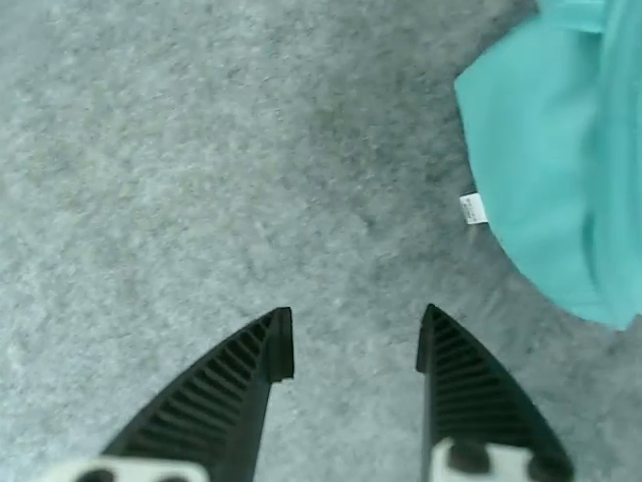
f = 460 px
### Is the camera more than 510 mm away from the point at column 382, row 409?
nope

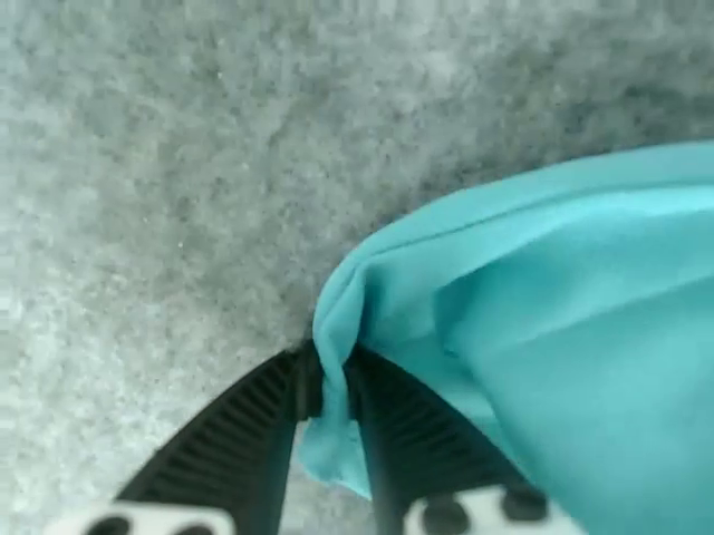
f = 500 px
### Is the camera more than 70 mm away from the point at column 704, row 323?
yep

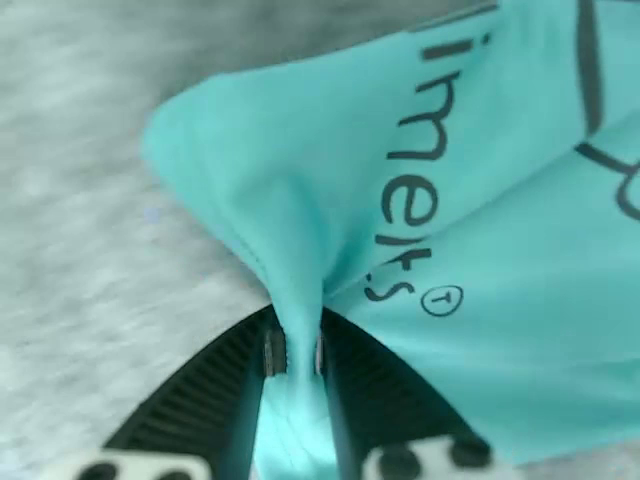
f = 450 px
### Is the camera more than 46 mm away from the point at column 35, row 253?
yep

